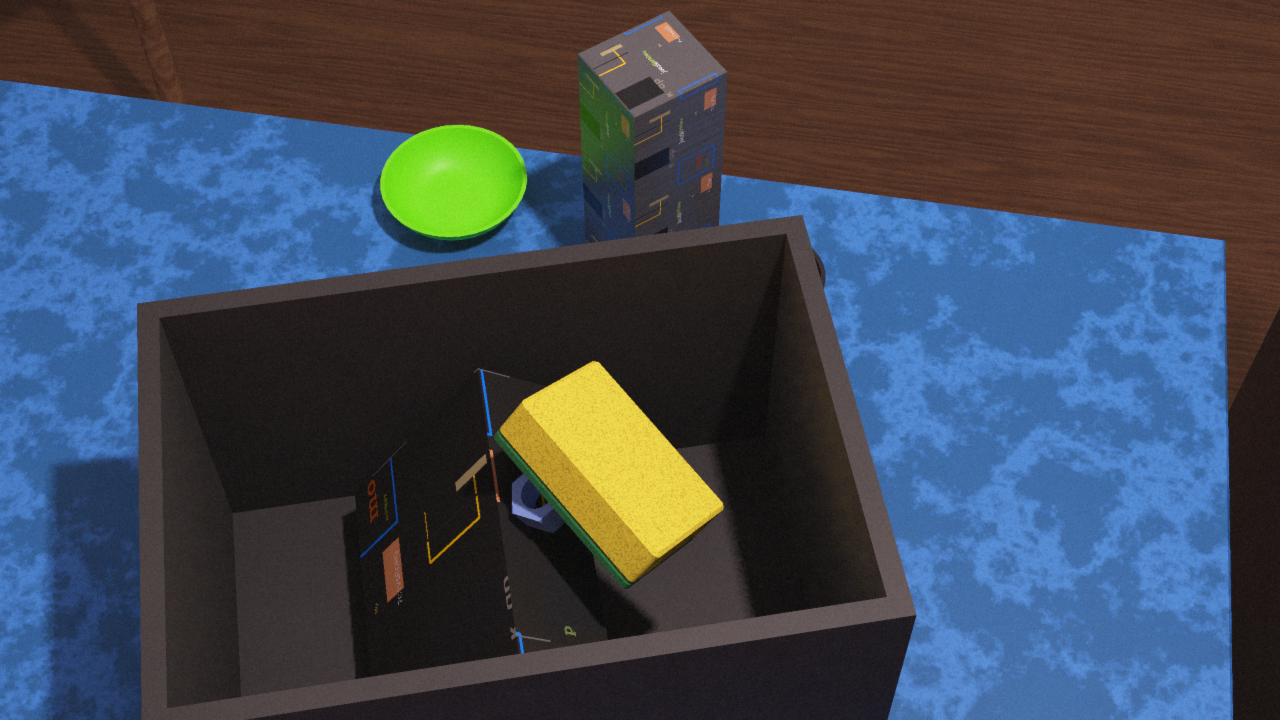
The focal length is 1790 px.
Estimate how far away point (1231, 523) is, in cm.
142.8
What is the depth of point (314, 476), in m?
1.15
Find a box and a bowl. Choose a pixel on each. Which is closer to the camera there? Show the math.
Box: at (651, 132), depth ~ 113.0 cm
Bowl: at (453, 182), depth ~ 133.1 cm
Compare the depths: 113.0 < 133.1
Closer: box
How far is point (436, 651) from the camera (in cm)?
101.2
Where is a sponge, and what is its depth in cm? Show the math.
Pixel: (608, 472)
Edge pixels: (539, 391), (676, 550)
Span in pixels = sqrt((676 - 539)**2 + (550 - 391)**2) = 210 px
Physical span ~ 11.2 cm
Distance = focal length * physical span / span in pixels = 1790 * 11.2 / 210 = 95.5 cm
